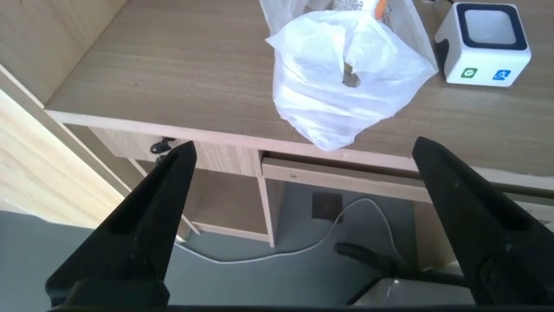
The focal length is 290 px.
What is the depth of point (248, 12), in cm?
52.1
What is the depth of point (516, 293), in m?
0.074
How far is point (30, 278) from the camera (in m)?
0.948
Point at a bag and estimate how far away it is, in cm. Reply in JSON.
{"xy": [351, 74], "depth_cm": 28.0}
